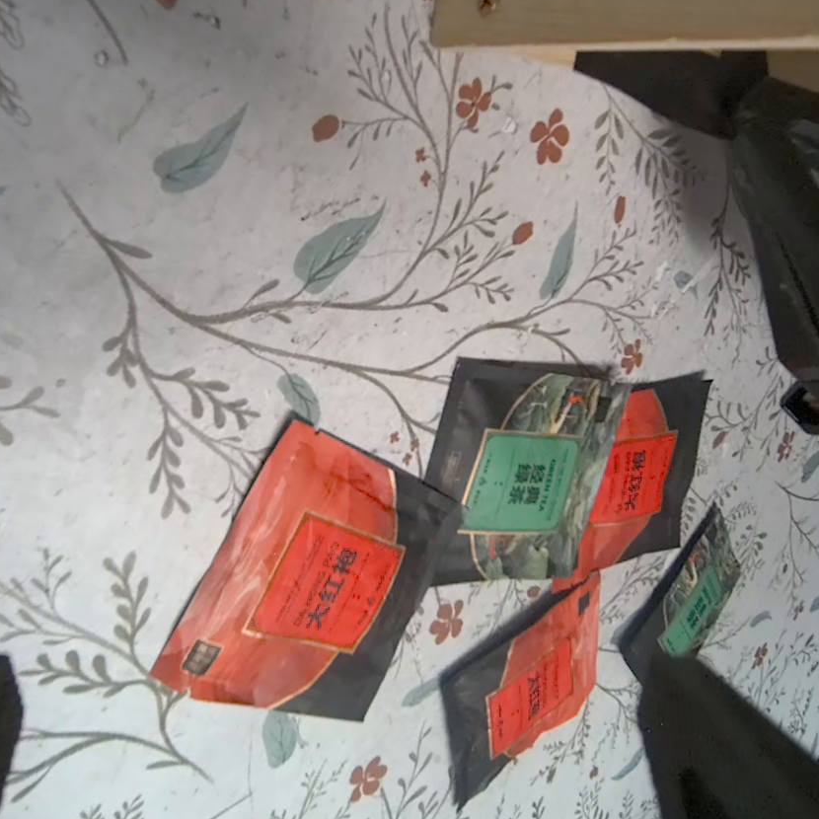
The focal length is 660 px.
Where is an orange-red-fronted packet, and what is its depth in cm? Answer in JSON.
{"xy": [305, 600], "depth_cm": 20.4}
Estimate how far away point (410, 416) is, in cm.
21.3
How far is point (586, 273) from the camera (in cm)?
23.9
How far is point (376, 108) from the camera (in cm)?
17.4
